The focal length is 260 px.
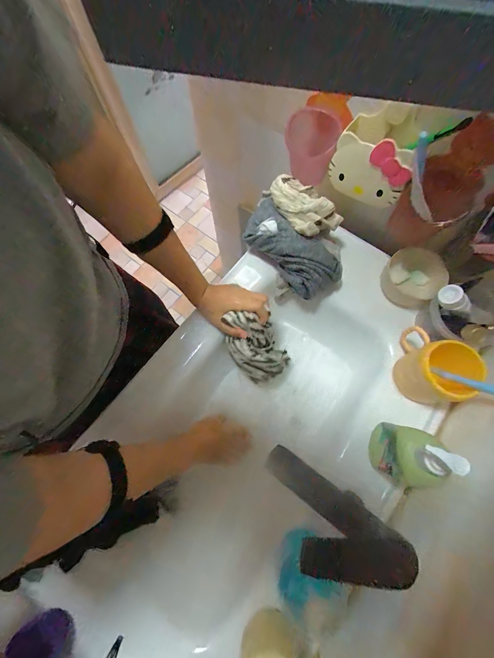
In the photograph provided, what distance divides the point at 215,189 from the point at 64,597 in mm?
1026

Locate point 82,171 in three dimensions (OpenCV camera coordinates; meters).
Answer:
(-0.192, -0.183, 0.304)

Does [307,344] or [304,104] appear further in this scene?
[307,344]

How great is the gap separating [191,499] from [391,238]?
0.635 meters

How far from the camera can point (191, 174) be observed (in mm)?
1502

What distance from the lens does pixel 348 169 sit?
42.6cm

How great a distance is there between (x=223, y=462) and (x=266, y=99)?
0.737 meters

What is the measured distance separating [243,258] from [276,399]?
31.9 centimetres

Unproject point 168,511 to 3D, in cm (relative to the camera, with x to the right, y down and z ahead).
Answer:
(-14.9, 34.9, 49.9)

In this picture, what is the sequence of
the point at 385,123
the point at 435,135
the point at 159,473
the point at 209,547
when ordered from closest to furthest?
1. the point at 435,135
2. the point at 385,123
3. the point at 209,547
4. the point at 159,473

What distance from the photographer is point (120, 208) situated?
351 mm

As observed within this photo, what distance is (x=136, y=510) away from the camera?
47.2 cm

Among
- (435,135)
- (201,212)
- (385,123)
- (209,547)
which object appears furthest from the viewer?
(201,212)

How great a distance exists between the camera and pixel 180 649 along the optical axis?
0.378 m

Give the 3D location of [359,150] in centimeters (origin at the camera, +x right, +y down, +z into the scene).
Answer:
(17.0, -27.0, 39.4)

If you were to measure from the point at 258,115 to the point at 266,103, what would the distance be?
4.6 cm

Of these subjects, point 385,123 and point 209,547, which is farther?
point 209,547

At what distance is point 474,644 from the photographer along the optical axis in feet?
1.025

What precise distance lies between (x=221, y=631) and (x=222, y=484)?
19.7 centimetres

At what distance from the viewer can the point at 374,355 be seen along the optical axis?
514 millimetres

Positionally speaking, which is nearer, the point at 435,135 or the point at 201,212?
the point at 435,135

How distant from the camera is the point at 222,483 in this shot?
0.533m

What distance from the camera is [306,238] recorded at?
0.454m
